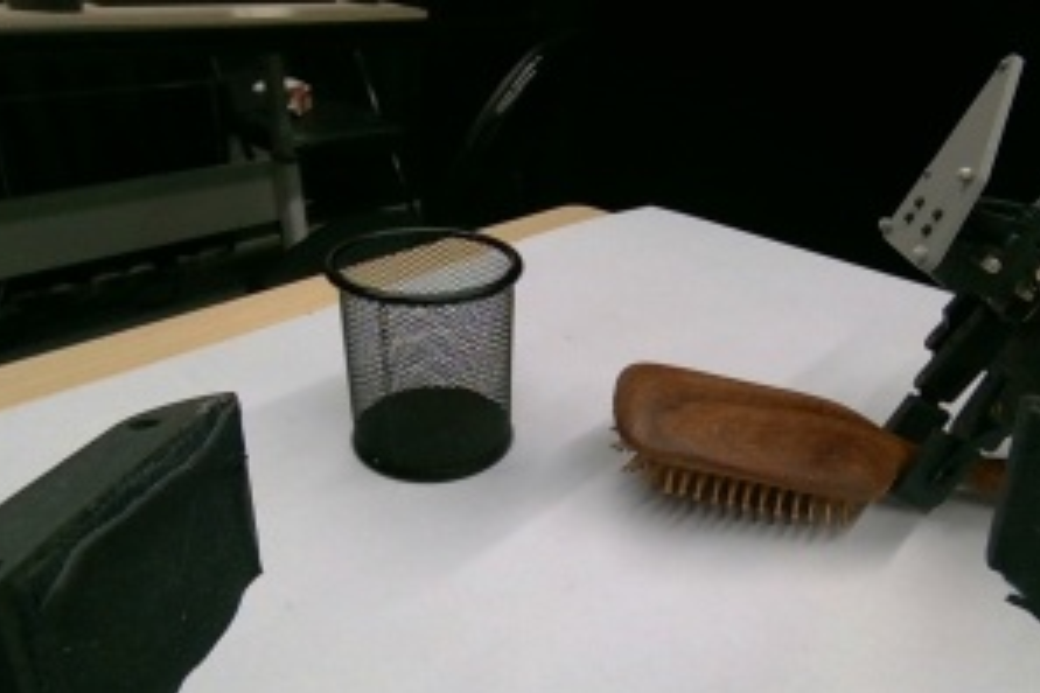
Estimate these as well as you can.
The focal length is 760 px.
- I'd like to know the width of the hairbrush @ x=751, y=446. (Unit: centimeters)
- 6.1 centimeters
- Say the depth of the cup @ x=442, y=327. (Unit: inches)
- 12.9 inches
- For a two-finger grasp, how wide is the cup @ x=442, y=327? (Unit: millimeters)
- 73 millimeters
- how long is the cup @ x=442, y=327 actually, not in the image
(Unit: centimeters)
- 12.8 centimeters
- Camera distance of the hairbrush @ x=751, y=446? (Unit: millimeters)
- 340 millimeters
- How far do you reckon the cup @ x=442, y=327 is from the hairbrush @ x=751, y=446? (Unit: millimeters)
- 146 millimeters
